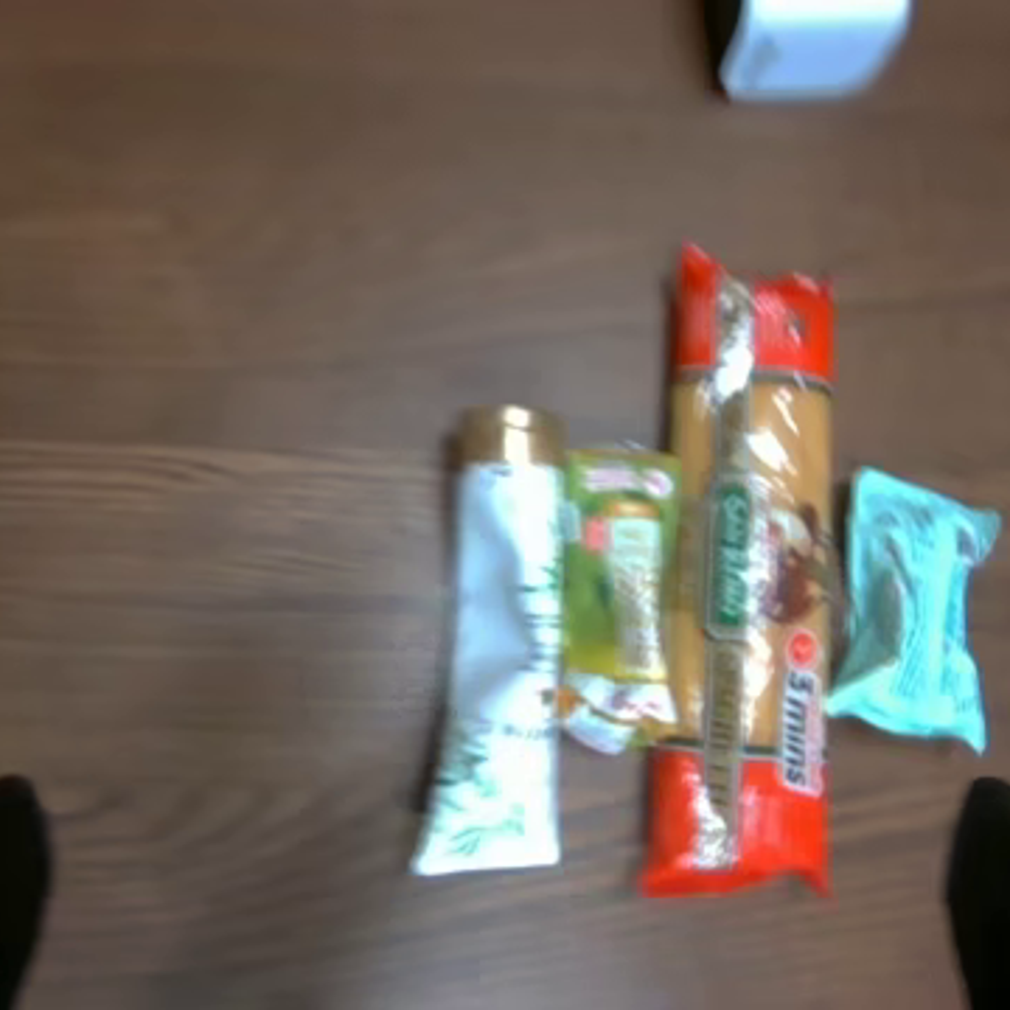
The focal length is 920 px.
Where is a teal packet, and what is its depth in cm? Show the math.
Pixel: (918, 537)
Endpoints: (904, 736), (935, 491)
Size in the image = sqrt((935 - 904)^2 + (736 - 491)^2) = 247 px
Real size: about 12.7 cm
Distance from the camera = focal length * real size / size in the image = 920 * 12.7 / 247 = 47.3 cm
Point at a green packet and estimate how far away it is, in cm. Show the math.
Pixel: (621, 523)
Endpoints: (616, 750), (621, 450)
Size in the image = sqrt((621 - 616)^2 + (750 - 450)^2) = 300 px
Real size: about 13.8 cm
Distance from the camera = focal length * real size / size in the image = 920 * 13.8 / 300 = 42.3 cm
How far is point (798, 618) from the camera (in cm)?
42.8
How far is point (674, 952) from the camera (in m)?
0.43
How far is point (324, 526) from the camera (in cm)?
44.9
